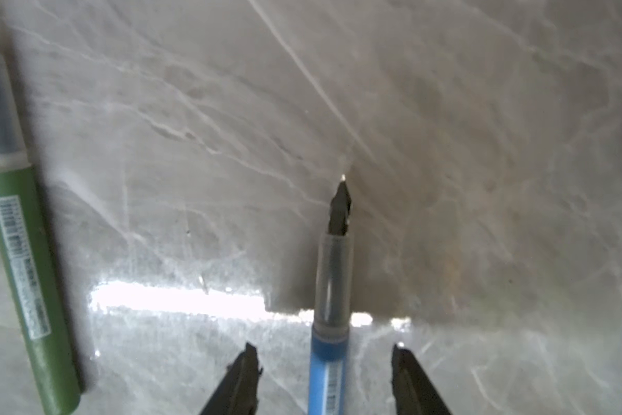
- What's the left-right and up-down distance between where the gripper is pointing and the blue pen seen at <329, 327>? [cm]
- 0.4cm to the right, 0.1cm up
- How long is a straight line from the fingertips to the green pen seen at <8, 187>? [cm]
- 9.9cm
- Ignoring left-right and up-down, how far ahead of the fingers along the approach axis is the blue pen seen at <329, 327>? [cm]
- 1.2cm
